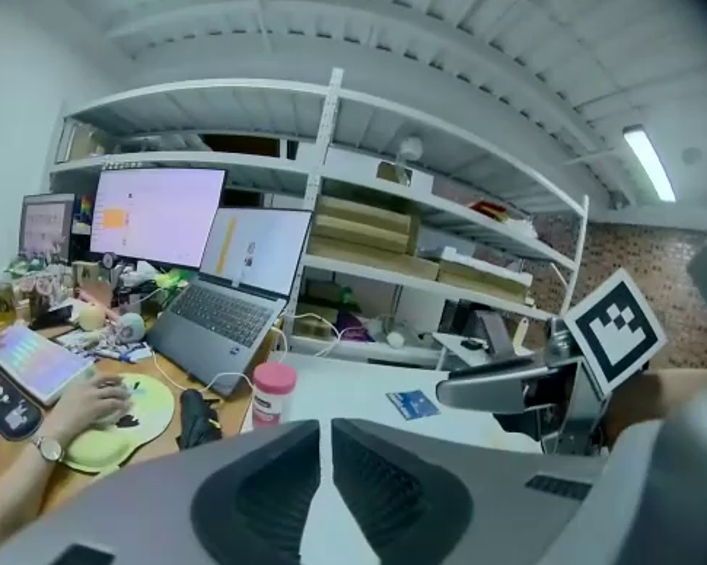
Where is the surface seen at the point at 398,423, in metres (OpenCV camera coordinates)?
(0.112, 0.323, 0.453)

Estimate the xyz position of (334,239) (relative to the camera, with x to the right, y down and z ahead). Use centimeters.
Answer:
(-9.9, -23.2, 117.8)

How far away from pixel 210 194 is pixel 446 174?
197.0 centimetres

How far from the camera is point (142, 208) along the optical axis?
2.134 feet

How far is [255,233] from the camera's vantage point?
2.019 feet

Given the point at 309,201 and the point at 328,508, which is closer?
the point at 328,508

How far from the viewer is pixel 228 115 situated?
52.52 inches

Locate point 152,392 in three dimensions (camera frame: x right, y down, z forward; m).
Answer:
(-0.408, 0.218, 0.309)

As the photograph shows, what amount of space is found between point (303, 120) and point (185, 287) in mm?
1452

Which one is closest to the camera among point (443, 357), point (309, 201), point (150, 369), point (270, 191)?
point (150, 369)

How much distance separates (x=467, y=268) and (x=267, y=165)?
1324 millimetres

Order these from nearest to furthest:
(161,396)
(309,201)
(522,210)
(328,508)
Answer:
(328,508)
(161,396)
(309,201)
(522,210)

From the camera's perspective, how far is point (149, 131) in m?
1.41

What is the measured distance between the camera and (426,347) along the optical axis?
1.53 meters

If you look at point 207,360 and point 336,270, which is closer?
point 207,360

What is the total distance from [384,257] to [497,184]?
1.44 metres

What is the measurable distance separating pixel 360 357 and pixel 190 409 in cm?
113.2

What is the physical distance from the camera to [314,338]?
3.985ft

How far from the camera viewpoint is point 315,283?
147.2cm

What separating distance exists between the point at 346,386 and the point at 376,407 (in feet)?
0.32

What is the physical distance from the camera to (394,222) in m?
1.21

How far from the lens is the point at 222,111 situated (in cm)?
126.2

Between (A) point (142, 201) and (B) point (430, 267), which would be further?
(B) point (430, 267)
